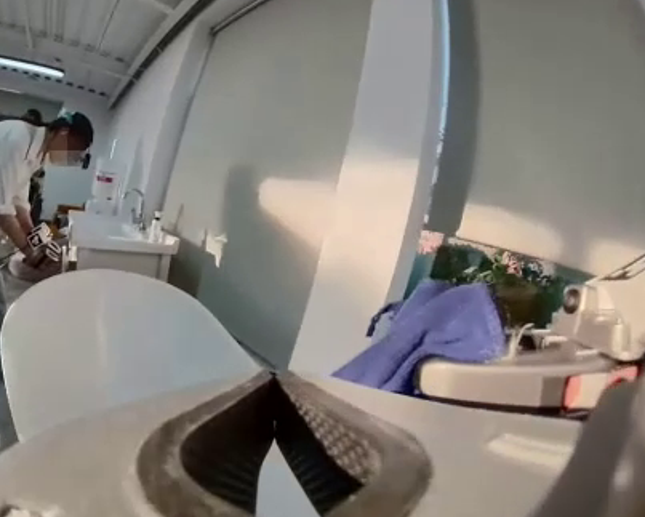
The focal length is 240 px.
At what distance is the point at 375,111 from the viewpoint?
59.1 cm

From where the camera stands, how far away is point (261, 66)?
109.5 cm

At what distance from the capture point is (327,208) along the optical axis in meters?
0.85

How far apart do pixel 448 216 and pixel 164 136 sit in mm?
1880

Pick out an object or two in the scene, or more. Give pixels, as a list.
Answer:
- cloth (436, 332)

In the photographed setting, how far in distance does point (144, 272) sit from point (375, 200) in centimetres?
110.7

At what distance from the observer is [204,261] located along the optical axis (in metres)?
1.20

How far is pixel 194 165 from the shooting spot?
52.83 inches

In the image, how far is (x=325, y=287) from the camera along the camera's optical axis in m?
0.64

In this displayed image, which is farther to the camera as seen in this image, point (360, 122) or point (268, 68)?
point (268, 68)

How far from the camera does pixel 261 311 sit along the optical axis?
96.3 centimetres

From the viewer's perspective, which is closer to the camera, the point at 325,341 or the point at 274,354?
the point at 325,341

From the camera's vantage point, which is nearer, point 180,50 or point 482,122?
point 482,122

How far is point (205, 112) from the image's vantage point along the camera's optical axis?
4.386 feet

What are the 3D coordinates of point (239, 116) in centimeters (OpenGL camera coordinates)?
(-42.9, 78.6, -114.9)

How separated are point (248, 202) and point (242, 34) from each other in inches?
51.31

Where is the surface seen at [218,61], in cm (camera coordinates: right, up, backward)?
(-69.0, 144.4, -134.9)

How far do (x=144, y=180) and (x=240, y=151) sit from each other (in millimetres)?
975
